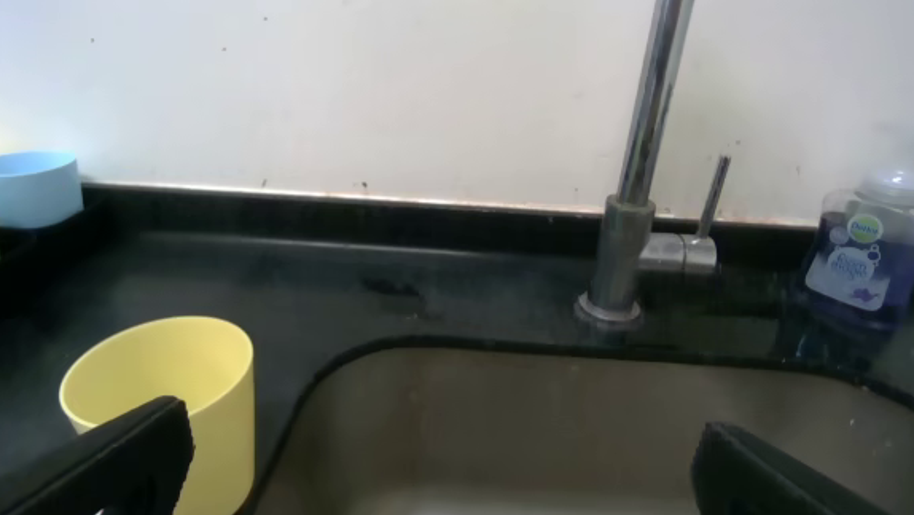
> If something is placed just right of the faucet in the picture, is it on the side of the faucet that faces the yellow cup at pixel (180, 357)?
no
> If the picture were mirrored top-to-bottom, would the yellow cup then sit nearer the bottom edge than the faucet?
no
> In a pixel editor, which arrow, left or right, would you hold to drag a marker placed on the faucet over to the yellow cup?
left
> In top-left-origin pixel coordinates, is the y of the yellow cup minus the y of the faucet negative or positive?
positive
